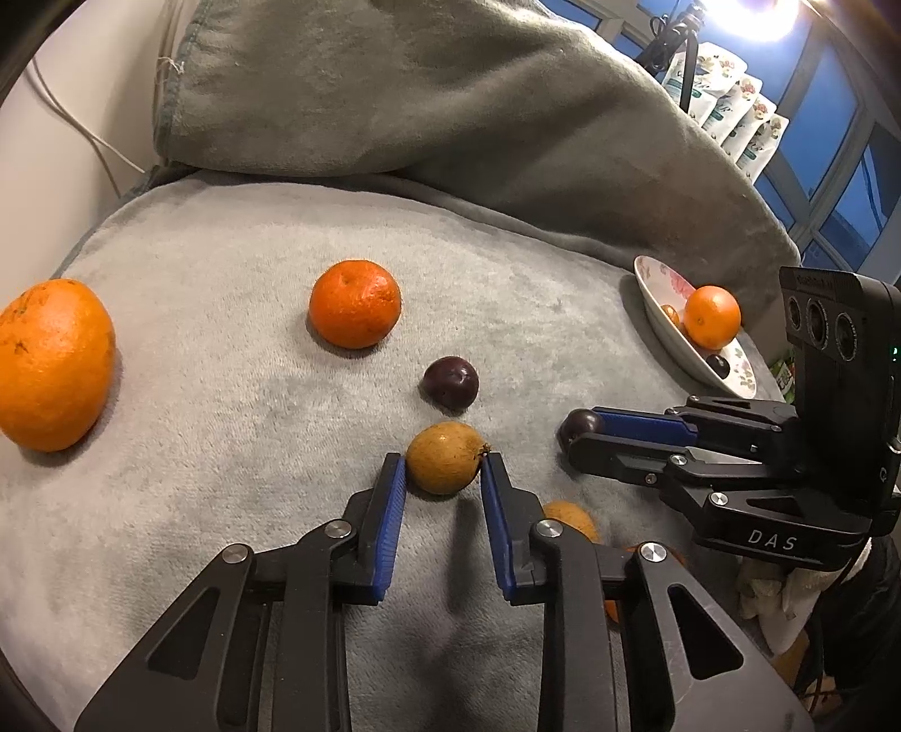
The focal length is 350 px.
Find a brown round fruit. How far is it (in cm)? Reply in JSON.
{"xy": [445, 453], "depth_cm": 11.3}
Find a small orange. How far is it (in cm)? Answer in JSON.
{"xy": [355, 300], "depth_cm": 13.3}
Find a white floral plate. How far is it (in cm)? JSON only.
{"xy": [661, 285], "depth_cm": 30.4}
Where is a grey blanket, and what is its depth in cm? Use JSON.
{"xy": [502, 105], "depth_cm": 19.0}
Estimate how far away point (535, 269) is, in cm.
24.7
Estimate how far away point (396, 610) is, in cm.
9.0
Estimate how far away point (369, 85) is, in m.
0.17
